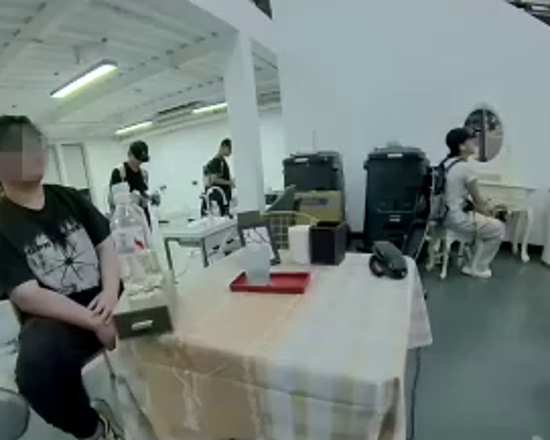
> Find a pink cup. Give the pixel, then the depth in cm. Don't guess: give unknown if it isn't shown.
unknown
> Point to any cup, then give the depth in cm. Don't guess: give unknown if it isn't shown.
<254, 264>, 77 centimeters
